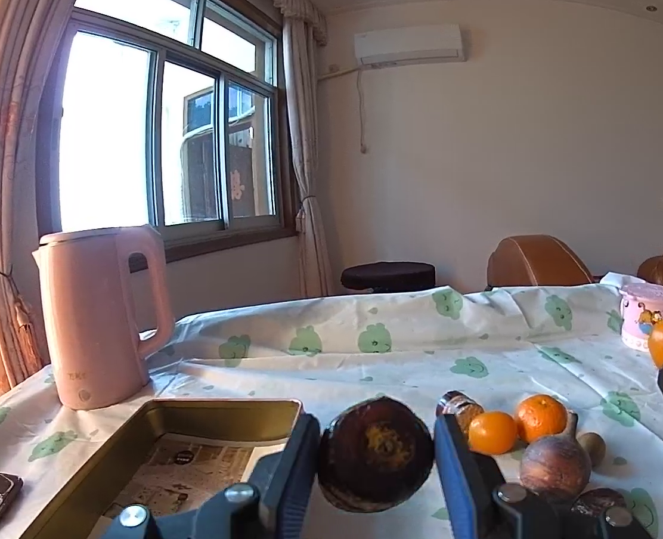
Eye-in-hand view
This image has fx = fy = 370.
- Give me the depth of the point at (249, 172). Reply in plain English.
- Looks like 2267 millimeters.
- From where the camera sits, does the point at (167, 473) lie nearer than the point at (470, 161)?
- Yes.
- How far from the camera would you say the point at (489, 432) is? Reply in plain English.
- Roughly 230 millimeters from the viewpoint.
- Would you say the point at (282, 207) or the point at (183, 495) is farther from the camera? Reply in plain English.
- The point at (282, 207) is more distant.
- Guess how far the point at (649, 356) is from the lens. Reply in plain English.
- The depth is 347 millimeters.
